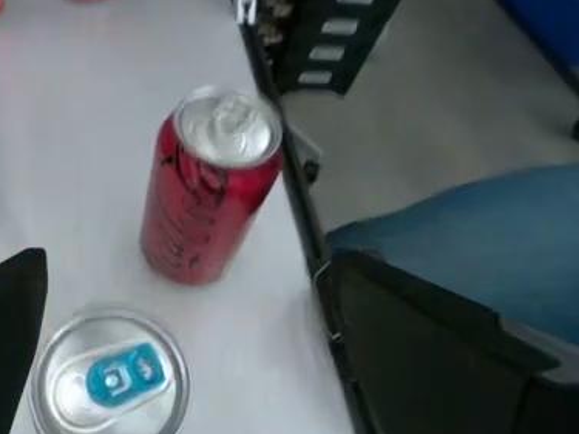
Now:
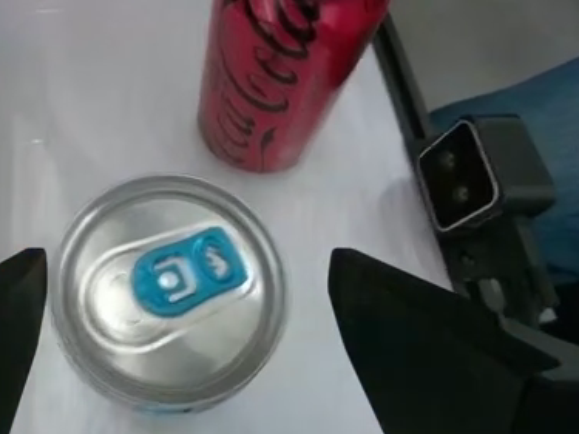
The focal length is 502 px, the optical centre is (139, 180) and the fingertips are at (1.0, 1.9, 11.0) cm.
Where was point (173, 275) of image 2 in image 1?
[115, 377]
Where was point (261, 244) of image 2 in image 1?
[176, 355]
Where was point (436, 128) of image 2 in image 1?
[329, 251]
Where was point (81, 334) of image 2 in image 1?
[48, 416]
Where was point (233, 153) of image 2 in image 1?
[168, 269]
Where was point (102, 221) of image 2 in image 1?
[67, 336]
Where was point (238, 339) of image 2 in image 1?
[157, 423]
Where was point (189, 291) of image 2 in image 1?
[125, 388]
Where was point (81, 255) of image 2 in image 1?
[51, 360]
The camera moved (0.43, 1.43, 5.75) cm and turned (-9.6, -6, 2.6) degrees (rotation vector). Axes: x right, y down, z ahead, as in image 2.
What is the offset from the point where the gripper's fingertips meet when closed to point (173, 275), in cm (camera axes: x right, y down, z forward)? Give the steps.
Match in image 1: (115, 377)
Lens distortion: small, but there's too little parallax to triangulate reliably
Depth ≈ 10.5 cm
Right of the camera = (x − centre x) × depth / focal length = (173 − 139) × 10.5 / 502 = 0.7 cm
Down from the camera = (y − centre y) × depth / focal length = (275 − 180) × 10.5 / 502 = 2.0 cm
From the fingertips = (right, down, depth) − fingertips = (0.7, 2.0, 10.5) − (1.0, 1.9, 11.0) = (-0.3, 0.1, -0.5) cm
Is that point where the fingertips would close? yes
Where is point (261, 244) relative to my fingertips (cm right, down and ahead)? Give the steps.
Match in image 1: (176, 355)
Lens distortion: small
Without the rotation = (176, 355) rotated by (9.6, 6, -2.6) degrees = (233, 264)
Disparity in x = 233 − 261 = -28 px
Pixels from centre = 233 − 139 = 94 px
Depth = (focal length × move right − pixels from centre × move ahead) / disparity = (502 × 0.43 − 94 × 5.75) / (-28) = (215.86 − 540.5) / (-28) = -324.64 / (-28) = 11.6 cm
Right of the camera = (x − centre x) × depth / focal length = (261 − 139) × 11.6 / 502 = 2.8 cm
Down from the camera = (y − centre y) × depth / focal length = (244 − 180) × 11.6 / 502 = 1.5 cm
From the fingertips = (right, down, depth) − fingertips = (2.8, 1.5, 11.6) − (1.0, 1.9, 11.0) = (1.8, -0.4, 0.6) cm
Is that point where the fingertips would close? maybe
